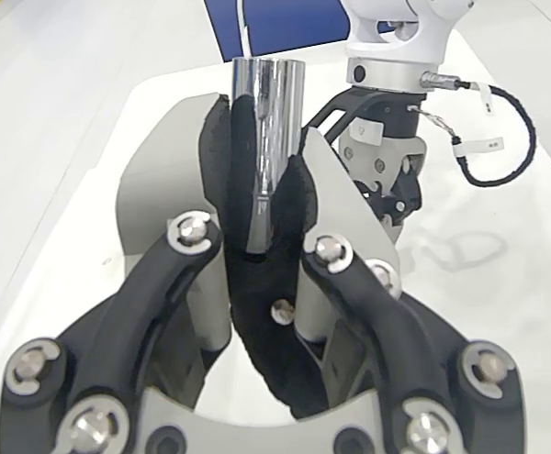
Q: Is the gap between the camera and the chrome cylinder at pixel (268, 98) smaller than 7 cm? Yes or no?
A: no
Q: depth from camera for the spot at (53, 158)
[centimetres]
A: 176.2 cm
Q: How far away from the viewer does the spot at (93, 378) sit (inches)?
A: 2.7 in
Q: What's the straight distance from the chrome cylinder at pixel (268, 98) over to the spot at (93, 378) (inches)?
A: 2.8 in
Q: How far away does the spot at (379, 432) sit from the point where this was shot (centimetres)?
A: 6.8 cm
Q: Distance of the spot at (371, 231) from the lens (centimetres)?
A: 10.2 cm
